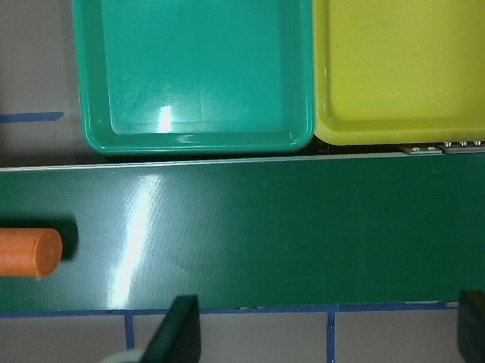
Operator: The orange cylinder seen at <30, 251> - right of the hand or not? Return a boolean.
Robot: False
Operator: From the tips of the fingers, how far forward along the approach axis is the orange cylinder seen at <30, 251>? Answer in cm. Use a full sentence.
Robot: The gripper's remaining advance to be level with the orange cylinder seen at <30, 251> is 23.8 centimeters.
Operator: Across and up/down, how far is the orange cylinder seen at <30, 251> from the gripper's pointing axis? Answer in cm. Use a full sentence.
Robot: It's 26.4 centimeters to the left and 6.8 centimeters down in the gripper's frame.
